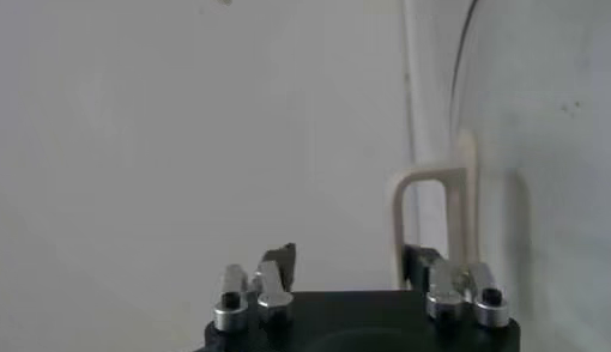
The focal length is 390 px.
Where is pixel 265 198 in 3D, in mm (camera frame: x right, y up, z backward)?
(-65, -36, -658)

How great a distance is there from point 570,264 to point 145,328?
2.364 ft

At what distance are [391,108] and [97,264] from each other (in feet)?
1.877

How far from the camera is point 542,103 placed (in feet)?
0.586

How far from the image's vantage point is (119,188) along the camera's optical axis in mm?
688

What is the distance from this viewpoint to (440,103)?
1.300 ft

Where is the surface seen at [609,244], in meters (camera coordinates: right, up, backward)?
(0.114, -0.026, -0.141)

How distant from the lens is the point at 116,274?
713 millimetres

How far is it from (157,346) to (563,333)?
70.3cm

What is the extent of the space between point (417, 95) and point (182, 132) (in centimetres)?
38.0

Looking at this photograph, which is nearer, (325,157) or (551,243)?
(551,243)

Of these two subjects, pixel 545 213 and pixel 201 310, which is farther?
pixel 201 310

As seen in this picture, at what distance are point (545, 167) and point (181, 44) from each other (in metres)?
0.589

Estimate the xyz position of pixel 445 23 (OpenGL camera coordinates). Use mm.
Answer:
(127, 139, -345)

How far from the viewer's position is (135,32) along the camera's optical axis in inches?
25.27

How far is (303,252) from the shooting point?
0.664m

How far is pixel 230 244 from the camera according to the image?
2.226 ft

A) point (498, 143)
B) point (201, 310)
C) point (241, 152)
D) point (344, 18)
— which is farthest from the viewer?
point (201, 310)

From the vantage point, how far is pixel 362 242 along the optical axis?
0.649 meters

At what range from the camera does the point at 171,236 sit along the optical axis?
2.261 feet

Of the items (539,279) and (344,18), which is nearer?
(539,279)

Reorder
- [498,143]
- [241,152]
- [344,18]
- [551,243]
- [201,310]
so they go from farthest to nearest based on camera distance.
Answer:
[201,310], [241,152], [344,18], [498,143], [551,243]

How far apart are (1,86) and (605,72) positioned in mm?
843
